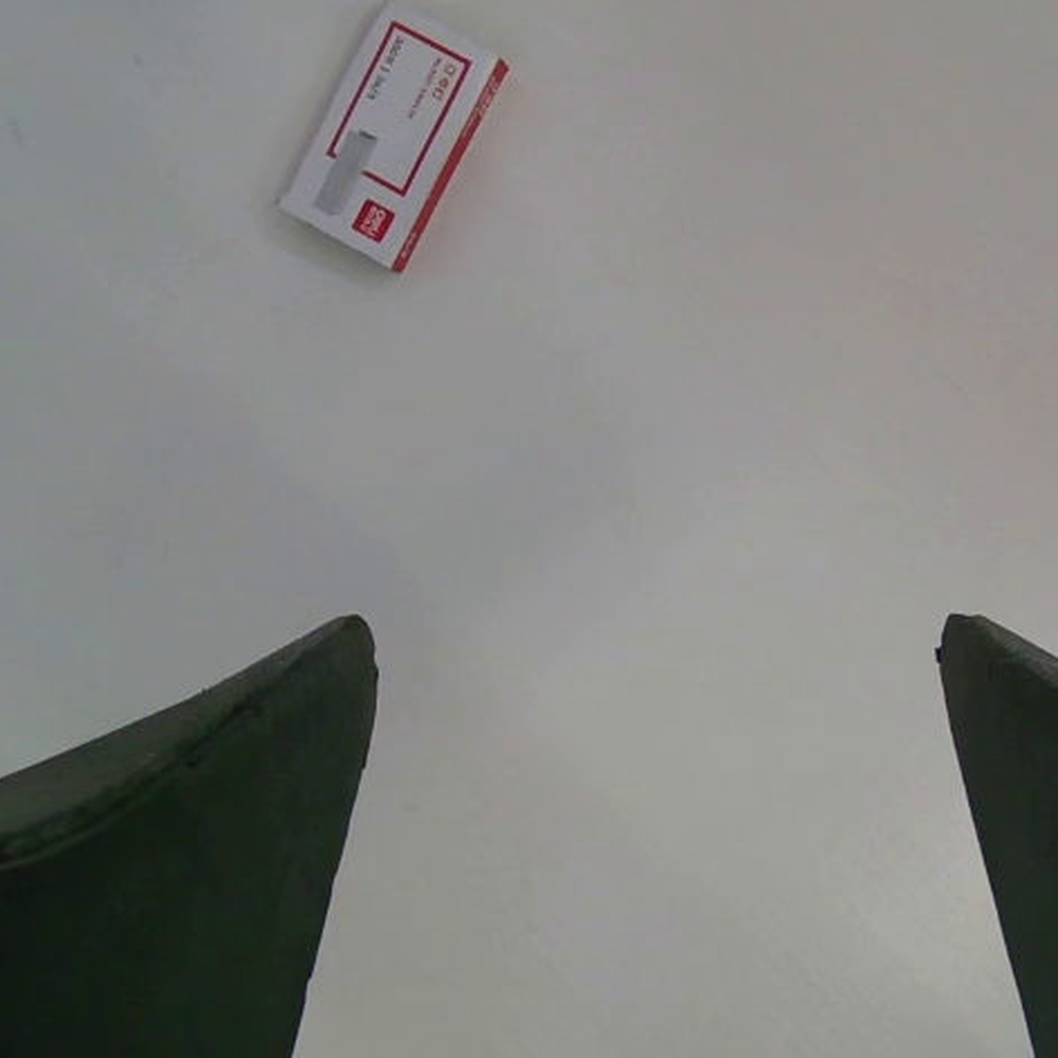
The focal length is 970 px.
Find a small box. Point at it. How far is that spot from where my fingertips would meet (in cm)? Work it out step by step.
Where the fingertips would meet: pixel (657, 641), depth: about 14.9 cm
Small box: pixel (422, 81), depth: about 27.5 cm
Ahead = object depth - fingertip depth = 27.5 - 14.9 = 12.6 cm
Right of the fingertips: about -6.9 cm
Down from the fingertips: about -14.5 cm
Straight-line distance = sqrt(ahead^2 + right^2 + down^2) = sqrt(12.6^2 + (-6.9)^2 + (-14.5)^2) = 20.4 cm
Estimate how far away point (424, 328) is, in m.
0.289
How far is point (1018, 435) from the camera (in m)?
0.271
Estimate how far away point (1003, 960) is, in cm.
27.6
